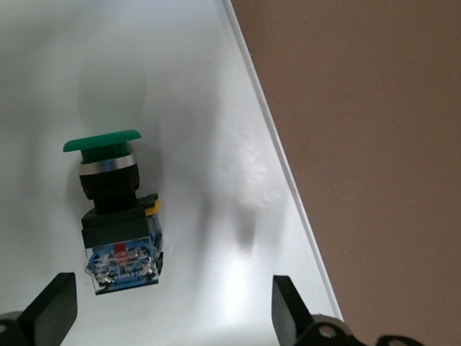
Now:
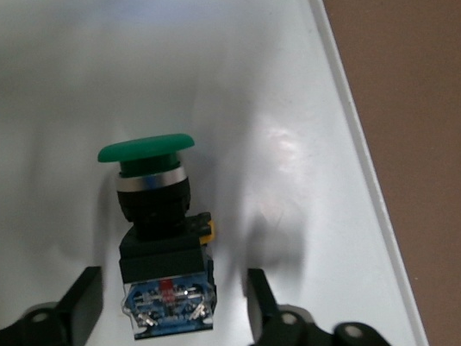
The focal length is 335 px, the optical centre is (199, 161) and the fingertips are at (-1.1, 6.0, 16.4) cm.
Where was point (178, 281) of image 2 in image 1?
[129, 244]
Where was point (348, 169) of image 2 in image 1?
[266, 156]
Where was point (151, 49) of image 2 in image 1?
[108, 62]
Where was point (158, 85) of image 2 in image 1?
[114, 91]
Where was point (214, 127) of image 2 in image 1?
[159, 124]
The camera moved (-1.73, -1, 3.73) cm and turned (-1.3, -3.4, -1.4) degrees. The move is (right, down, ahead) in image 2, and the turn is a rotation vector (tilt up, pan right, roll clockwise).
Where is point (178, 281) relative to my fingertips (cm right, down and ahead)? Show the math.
In image 1: (129, 244)
Lens distortion: small
Without the rotation = (129, 244) rotated by (1.3, 3.4, 1.4) degrees = (148, 234)
Disparity in y = 234 - 281 = -47 px
Pixels from centre = 234 - 161 = 73 px
Depth = (focal length × move down - pixels from centre × move ahead) / disparity = (335 × (-1) - 73 × 3.73) / (-47) = (-335 - 272.29) / (-47) = -607.29 / (-47) = 12.9 cm
Right of the camera = (x - centre x) × depth / focal length = (178 - 199) × 12.9 / 335 = -0.8 cm
Down from the camera = (y - centre y) × depth / focal length = (281 - 161) × 12.9 / 335 = 4.6 cm
Offset = (right, down, depth) - fingertips = (-0.8, 4.6, 12.9) - (-1.1, 6.0, 16.4) = (0.3, -1.4, -3.5) cm
Between the fingers? maybe
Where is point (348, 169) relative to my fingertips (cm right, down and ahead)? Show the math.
In image 1: (266, 156)
Lens distortion: small
Without the rotation = (266, 156) rotated by (1.3, 3.4, 1.4) degrees = (287, 150)
Disparity in x = 287 - 348 = -61 px
Pixels from centre = 287 - 199 = 88 px
Depth = (focal length × move right - pixels from centre × move ahead) / disparity = (335 × (-1.73) - 88 × 3.73) / (-61) = (-579.55 - 328.24) / (-61) = -907.79 / (-61) = 14.9 cm
Right of the camera = (x - centre x) × depth / focal length = (348 - 199) × 14.9 / 335 = 6.6 cm
Down from the camera = (y - centre y) × depth / focal length = (169 - 161) × 14.9 / 335 = 0.4 cm
Offset = (right, down, depth) - fingertips = (6.6, 0.4, 14.9) - (-1.1, 6.0, 16.4) = (7.7, -5.6, -1.5) cm
Between the fingers? no
